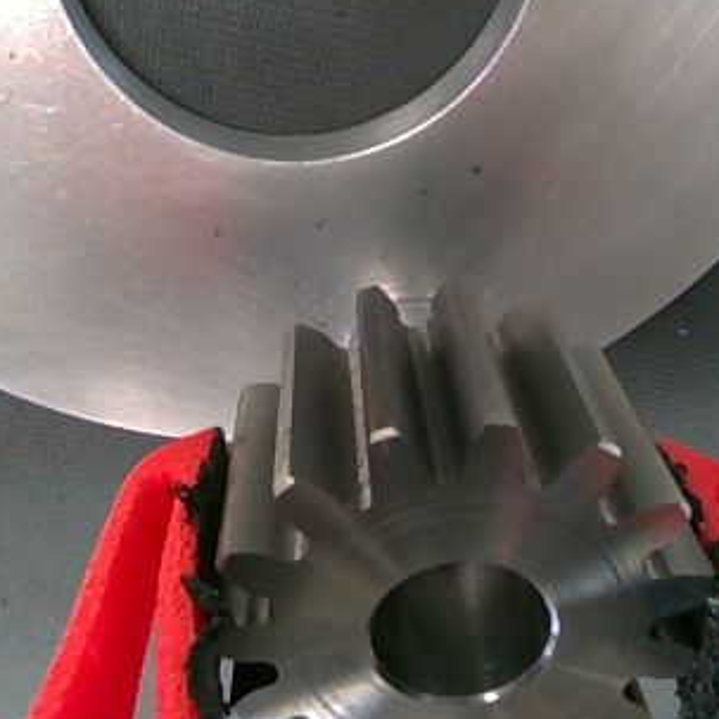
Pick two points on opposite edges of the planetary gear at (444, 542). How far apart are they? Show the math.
Physical size ≈ 3.9 cm
Opposite edges: (221, 542), (696, 542)
Size in the image = 696 - 221 = 475 px
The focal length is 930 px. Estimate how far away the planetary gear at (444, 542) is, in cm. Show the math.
Distance = focal length × physical size / size in the image = 930 × 3.9 / 475 = 7.6 cm
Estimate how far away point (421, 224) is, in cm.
11.4
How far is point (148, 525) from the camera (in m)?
0.077
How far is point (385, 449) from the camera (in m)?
0.069
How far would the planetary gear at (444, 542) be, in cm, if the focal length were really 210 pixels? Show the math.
Distance = focal length × physical size / size in the image = 210 × 3.9 / 475 = 1.7 cm
